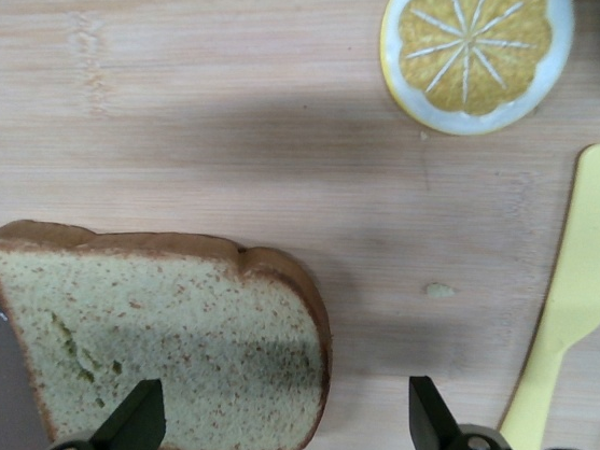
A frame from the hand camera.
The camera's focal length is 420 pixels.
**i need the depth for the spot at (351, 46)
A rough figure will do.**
14 cm

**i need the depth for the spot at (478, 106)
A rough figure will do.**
14 cm

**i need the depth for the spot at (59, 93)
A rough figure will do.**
16 cm

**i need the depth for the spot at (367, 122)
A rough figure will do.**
15 cm

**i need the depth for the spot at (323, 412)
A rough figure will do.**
20 cm

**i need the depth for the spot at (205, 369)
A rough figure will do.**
18 cm

